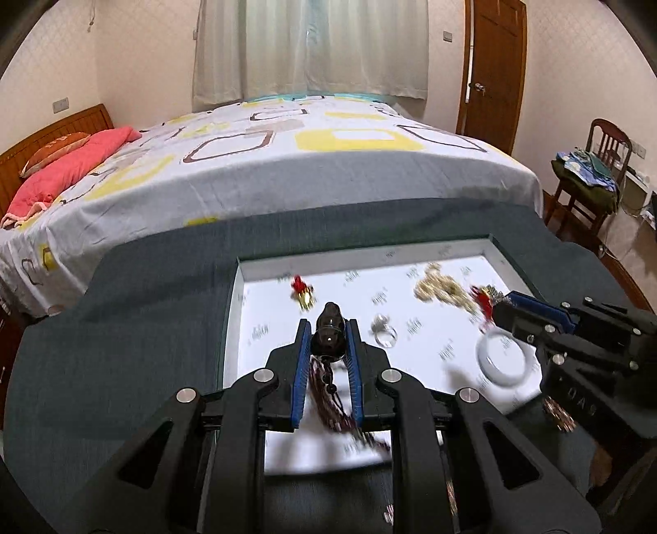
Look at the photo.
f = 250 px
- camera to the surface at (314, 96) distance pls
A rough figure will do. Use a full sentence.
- Judging by eye, the surface at (314, 96) is 141 cm from the camera.
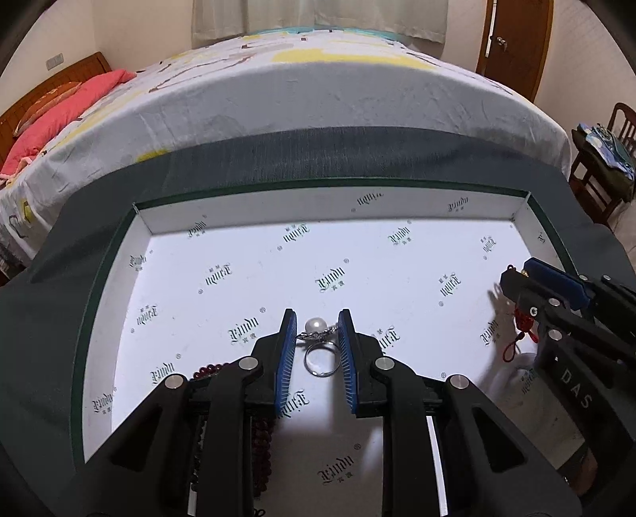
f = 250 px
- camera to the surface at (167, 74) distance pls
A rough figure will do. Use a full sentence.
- Judging by eye, the surface at (167, 74) is 44 cm from the camera.
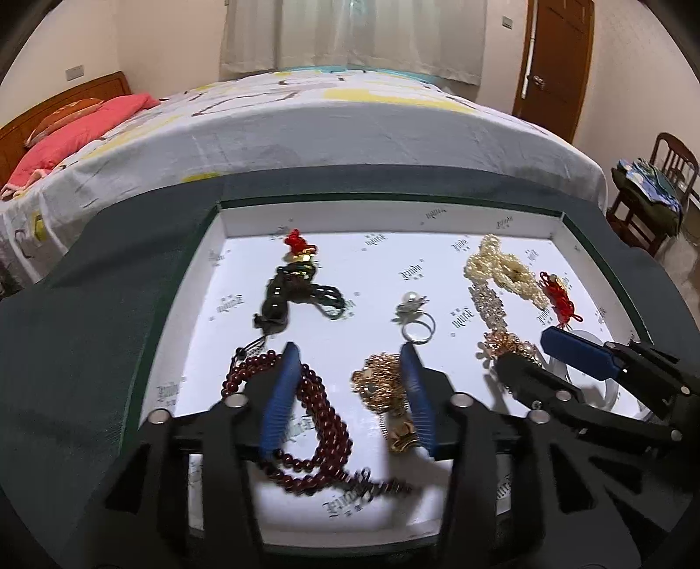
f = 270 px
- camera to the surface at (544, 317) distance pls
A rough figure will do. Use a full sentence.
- Judging by eye, the surface at (544, 317) is 16 cm from the camera.
